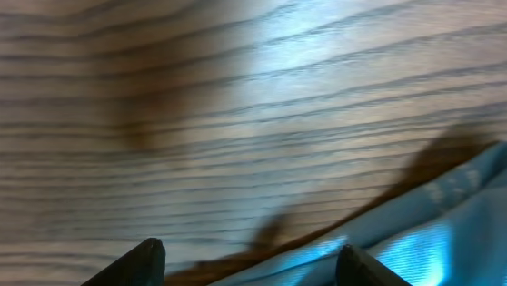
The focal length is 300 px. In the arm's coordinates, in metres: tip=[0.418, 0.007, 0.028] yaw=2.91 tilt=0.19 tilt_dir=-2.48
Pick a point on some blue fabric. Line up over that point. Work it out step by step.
Blue fabric: at (453, 235)
Spot straight below the gripper: (241, 202)
Offset right in the image ≈ 0.086 m
Offset up in the image ≈ -0.008 m
Image right, in the arm's axes = (cos(yaw), sin(yaw)) = (cos(2.91), sin(2.91)) = (-0.973, 0.230)
Image up, in the arm's axes = (-sin(yaw), cos(yaw)) = (-0.230, -0.973)
Move = offset right × image right + offset up × image up = 0.086 × (-0.973, 0.230) + (-0.008) × (-0.230, -0.973) = (-0.082, 0.028) m
New position = tip + move = (0.418, 0.007) + (-0.082, 0.028) = (0.336, 0.035) m
Length of the move = √((-0.082)² + 0.028²) = 0.087 m
Already lined up (within 0.02 m)? 0.087 ≥ 0.02, so no
